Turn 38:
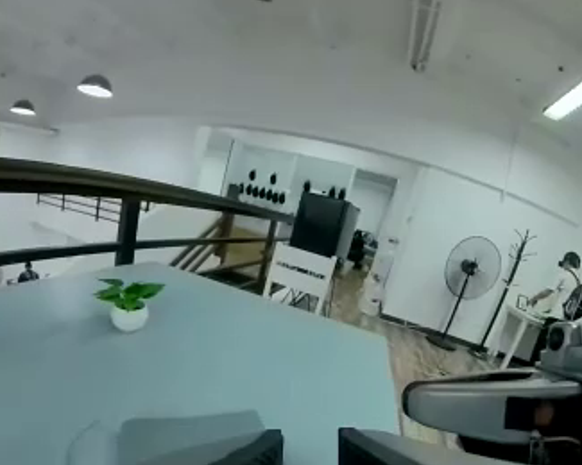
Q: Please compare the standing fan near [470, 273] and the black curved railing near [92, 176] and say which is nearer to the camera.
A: The black curved railing
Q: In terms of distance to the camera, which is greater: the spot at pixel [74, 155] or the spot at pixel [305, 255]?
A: The spot at pixel [74, 155]
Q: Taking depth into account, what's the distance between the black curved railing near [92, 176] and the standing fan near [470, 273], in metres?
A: Roughly 3.59m
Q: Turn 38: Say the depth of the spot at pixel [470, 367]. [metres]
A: Roughly 2.35m
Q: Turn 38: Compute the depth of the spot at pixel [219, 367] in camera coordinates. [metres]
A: Roughly 0.38m
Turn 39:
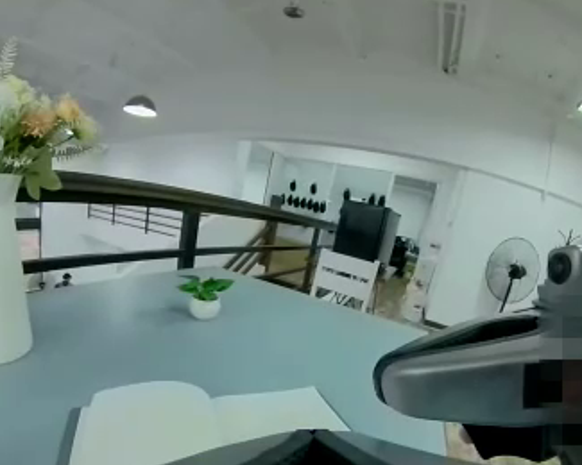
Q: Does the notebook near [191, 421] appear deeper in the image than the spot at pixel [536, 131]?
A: No
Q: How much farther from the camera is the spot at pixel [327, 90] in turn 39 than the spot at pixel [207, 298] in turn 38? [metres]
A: 3.27m
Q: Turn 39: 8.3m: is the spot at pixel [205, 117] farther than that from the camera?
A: No
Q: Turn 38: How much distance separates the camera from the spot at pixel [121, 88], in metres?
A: Roughly 4.56m
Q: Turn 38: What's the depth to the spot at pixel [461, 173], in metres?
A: Roughly 3.18m
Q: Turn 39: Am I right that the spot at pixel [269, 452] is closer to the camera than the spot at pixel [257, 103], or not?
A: Yes
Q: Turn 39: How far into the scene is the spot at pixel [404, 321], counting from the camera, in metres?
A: Roughly 3.28m
